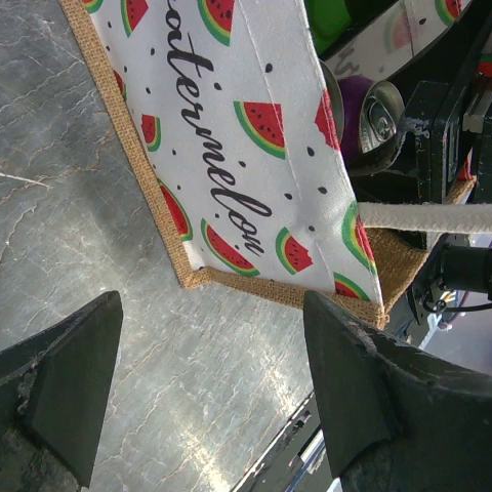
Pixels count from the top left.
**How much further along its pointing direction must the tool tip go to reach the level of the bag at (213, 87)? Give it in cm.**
8.6 centimeters.

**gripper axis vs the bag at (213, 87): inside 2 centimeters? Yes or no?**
No.

